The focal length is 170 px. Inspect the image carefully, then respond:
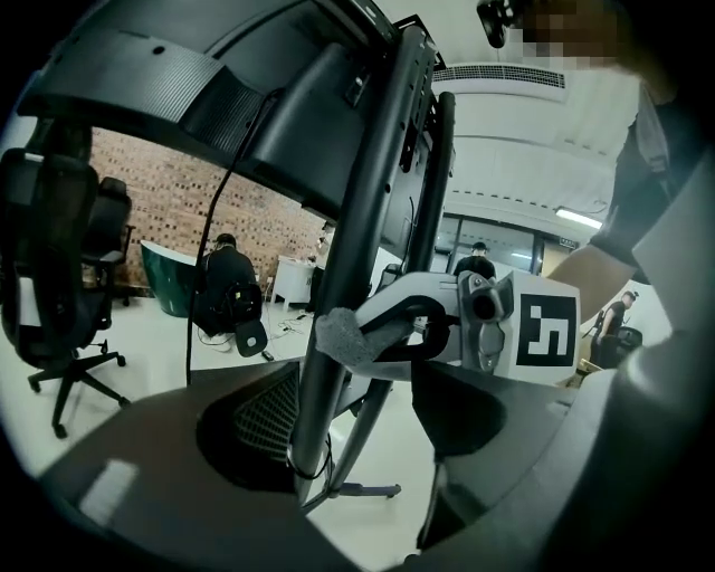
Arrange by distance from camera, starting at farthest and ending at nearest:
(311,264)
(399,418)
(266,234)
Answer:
(311,264) → (266,234) → (399,418)

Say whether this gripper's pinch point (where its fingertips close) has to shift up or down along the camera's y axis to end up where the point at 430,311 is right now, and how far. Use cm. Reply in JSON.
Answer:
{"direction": "up", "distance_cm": 2.7}

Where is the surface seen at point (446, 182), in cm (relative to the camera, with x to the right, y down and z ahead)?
(19.4, -22.1, 31.7)

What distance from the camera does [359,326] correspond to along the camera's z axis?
0.426ft

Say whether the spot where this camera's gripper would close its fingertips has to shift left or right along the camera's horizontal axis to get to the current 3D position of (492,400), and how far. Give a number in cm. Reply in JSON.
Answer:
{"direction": "right", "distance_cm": 3.4}

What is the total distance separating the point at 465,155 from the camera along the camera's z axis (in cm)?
185.4

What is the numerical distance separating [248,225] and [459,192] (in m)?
3.840

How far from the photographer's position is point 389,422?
92.8 centimetres

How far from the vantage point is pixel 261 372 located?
0.061m

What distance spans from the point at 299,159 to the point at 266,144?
0.047 meters

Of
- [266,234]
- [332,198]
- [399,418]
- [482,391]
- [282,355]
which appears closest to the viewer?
[482,391]

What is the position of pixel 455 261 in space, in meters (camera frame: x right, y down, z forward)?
(2.024, -0.426, 3.251)

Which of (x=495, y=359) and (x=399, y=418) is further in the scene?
(x=399, y=418)

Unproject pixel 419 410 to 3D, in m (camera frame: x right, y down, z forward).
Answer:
(0.032, 0.069, 0.074)

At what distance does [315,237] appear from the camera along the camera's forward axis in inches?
127.24

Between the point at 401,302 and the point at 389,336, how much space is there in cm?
2.9

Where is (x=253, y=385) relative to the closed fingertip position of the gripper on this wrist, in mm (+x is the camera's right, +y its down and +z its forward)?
(-47, -15, -59)

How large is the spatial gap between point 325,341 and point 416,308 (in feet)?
0.285

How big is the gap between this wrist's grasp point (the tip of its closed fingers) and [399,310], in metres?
0.046

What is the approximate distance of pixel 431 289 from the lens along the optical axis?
133 millimetres

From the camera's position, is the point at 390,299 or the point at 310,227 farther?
the point at 310,227

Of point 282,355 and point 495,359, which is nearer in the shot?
point 495,359

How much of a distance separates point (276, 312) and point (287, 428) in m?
2.628

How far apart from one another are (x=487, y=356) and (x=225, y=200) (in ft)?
9.195

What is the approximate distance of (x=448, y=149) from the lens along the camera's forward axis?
306mm

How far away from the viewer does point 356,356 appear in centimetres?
11.5

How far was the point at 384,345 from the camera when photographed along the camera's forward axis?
0.396ft
